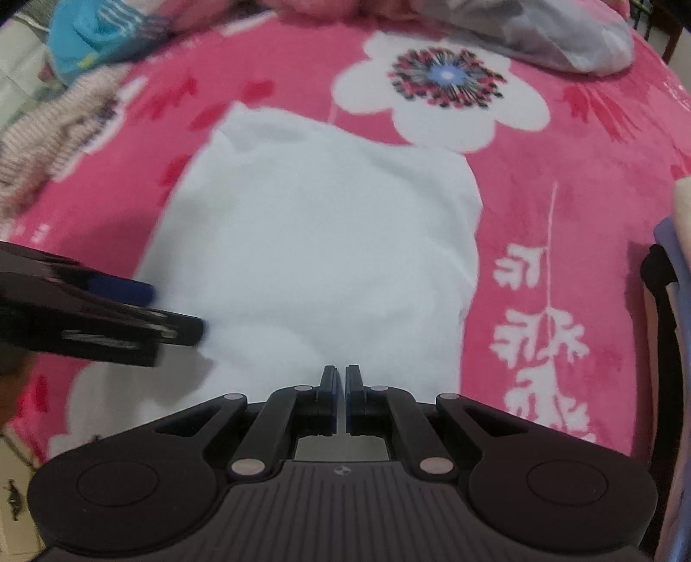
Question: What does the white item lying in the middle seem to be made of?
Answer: It seems to be made of soft fabric.

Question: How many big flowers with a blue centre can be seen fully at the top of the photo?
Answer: One

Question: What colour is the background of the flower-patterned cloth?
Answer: Pinkish red

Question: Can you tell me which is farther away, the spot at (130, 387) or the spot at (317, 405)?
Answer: The spot at (130, 387)

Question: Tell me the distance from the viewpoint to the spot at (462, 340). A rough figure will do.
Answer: Approx. 197 mm

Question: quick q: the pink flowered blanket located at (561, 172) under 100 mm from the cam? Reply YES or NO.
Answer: NO

